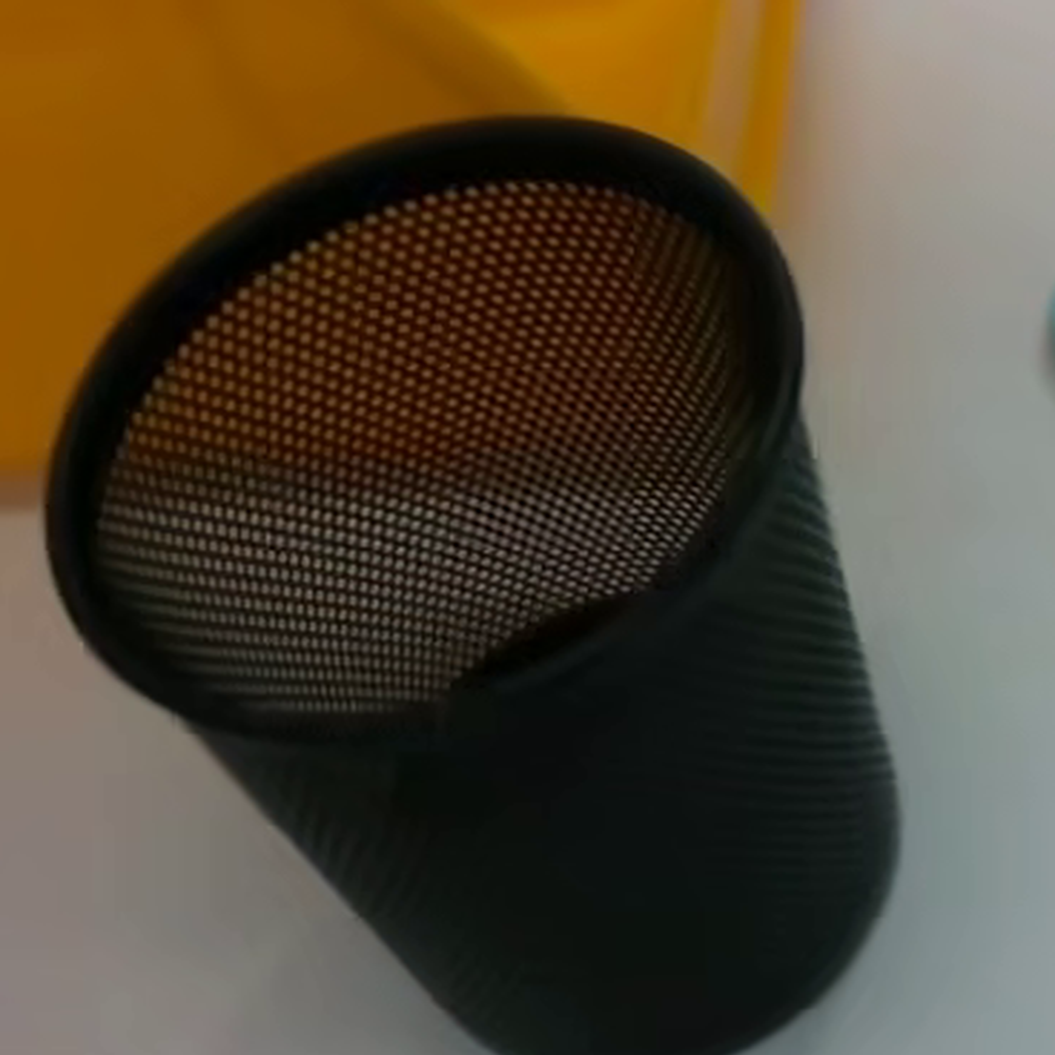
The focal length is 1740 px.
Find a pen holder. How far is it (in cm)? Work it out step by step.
Position in the image: (440, 508)
Edge pixels: (222, 225), (881, 896)
Apparent span = √((881 - 222)² + (896 - 225)²) = 940 px
True span ≈ 12.4 cm
Depth = focal length · true span / apparent span = 1740 · 12.4 / 940 = 23.0 cm
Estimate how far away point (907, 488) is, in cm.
28.9
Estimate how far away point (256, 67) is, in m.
0.233
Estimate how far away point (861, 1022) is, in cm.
24.3
